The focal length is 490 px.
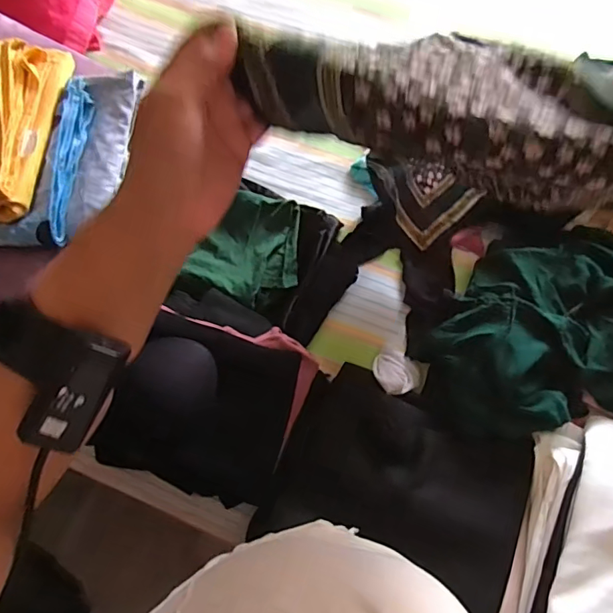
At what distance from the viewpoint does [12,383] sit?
0.30 meters

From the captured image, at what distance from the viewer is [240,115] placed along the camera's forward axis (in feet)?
1.13

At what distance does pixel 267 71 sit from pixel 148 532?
3.655ft

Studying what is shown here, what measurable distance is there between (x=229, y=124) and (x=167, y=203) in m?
0.07

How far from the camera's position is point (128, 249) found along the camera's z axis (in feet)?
1.01

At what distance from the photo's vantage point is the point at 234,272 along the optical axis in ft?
2.87

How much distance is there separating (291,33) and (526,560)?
69.6 cm

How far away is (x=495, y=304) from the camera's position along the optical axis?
2.432 feet

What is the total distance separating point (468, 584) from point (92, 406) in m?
0.58

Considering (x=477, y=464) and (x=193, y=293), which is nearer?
(x=477, y=464)

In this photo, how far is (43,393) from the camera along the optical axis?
284 mm

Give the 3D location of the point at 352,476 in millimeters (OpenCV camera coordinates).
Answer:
(71, 252, 717)

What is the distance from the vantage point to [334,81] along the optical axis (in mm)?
303

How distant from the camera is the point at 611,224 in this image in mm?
772

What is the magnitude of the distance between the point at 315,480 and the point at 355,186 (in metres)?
0.56

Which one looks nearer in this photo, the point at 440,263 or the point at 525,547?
the point at 525,547

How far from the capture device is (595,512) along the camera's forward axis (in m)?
0.62

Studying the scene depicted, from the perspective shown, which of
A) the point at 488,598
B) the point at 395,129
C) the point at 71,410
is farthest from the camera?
the point at 488,598

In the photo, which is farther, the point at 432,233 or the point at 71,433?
the point at 432,233

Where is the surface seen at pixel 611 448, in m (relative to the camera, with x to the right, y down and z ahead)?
(0.439, 0.205, 0.667)

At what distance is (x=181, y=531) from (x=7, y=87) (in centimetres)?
91.9

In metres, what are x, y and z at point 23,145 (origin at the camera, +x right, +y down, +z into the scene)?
(-0.415, -0.236, 0.783)

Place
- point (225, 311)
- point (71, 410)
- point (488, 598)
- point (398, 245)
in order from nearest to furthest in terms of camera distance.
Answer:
point (71, 410), point (488, 598), point (225, 311), point (398, 245)
